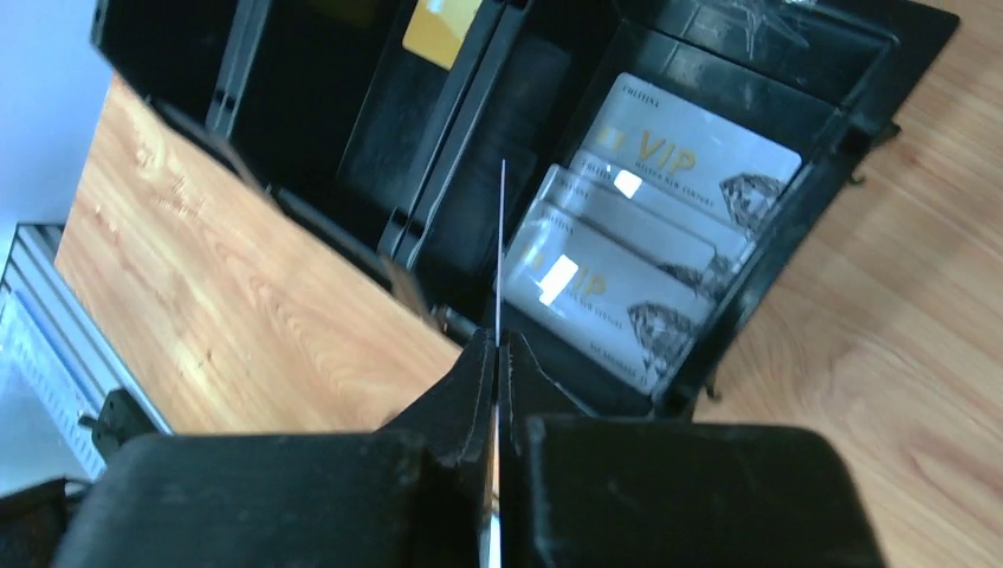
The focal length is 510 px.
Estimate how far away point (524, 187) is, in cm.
24.6
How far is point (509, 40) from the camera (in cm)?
17.3
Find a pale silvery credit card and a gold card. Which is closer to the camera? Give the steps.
Pale silvery credit card: at (722, 168), depth ≈ 21.4 cm
Gold card: at (437, 42), depth ≈ 26.8 cm
Comparison: 21.4 < 26.8
Closer: pale silvery credit card
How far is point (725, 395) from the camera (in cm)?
22.7
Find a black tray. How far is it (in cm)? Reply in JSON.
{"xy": [370, 135], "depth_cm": 29.5}
